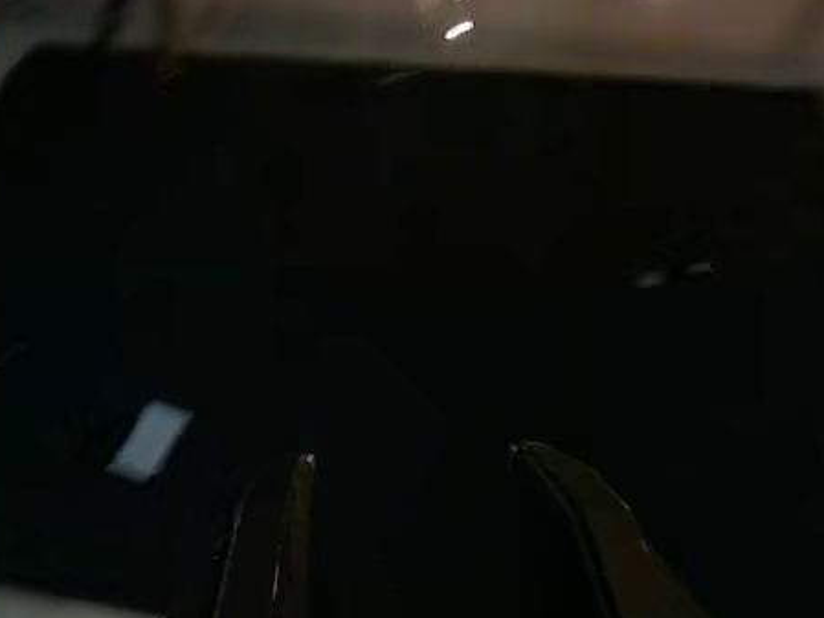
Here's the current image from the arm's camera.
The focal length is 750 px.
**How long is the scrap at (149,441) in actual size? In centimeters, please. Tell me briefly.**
My estimate is 9.5 centimeters.

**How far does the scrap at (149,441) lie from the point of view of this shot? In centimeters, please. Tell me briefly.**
It's roughly 84.8 centimeters from the lens.

